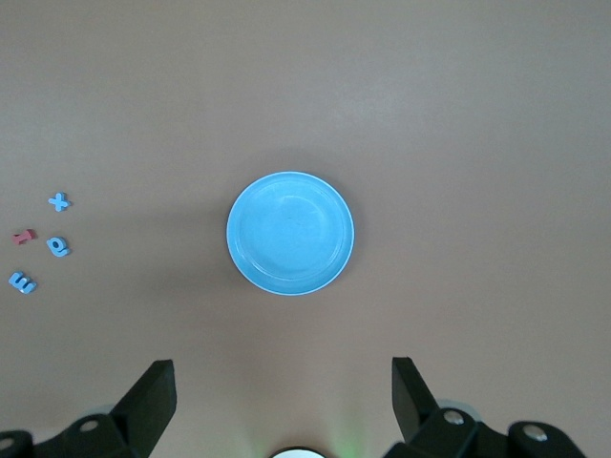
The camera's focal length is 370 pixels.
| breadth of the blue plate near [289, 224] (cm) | 19.7 |
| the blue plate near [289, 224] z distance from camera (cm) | 59.2 |
